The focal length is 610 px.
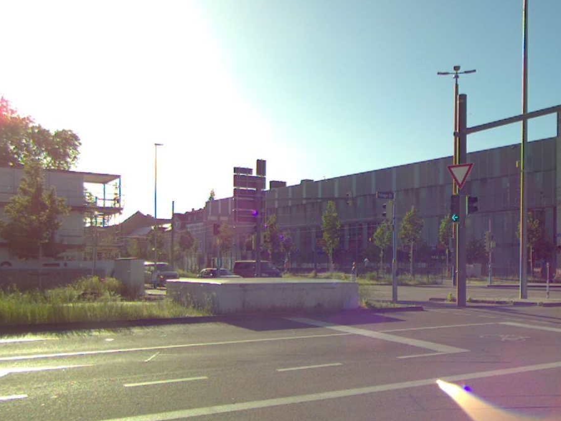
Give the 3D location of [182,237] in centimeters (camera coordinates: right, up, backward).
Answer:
(-1248, -345, -7923)

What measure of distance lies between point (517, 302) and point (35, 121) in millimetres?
64769

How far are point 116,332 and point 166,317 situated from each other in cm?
224

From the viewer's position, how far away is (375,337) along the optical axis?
10.1m

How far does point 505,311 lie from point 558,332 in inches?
155

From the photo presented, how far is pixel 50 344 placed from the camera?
9.15 meters

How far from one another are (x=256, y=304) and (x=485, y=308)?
6.05m

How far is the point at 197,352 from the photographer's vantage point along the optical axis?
8.52 m

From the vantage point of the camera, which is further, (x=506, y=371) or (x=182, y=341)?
(x=182, y=341)

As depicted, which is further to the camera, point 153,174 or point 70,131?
point 70,131

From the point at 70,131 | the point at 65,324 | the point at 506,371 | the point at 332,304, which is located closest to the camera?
the point at 506,371

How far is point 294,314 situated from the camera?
1344 cm

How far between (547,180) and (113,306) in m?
74.0

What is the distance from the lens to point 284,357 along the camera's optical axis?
27.1 ft

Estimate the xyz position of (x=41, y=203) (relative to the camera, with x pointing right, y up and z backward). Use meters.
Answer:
(-10.69, 0.25, -28.18)

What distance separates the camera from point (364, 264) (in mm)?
52448

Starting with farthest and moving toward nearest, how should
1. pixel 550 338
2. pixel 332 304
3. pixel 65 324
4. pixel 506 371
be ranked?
pixel 332 304
pixel 65 324
pixel 550 338
pixel 506 371

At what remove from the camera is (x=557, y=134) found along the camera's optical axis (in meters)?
75.5

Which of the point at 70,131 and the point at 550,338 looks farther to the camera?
the point at 70,131

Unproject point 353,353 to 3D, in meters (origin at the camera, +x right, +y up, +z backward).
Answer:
(1.04, -1.96, -8.56)

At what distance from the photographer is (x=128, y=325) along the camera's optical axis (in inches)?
446

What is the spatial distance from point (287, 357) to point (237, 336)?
6.31 ft

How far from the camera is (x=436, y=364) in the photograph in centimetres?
785
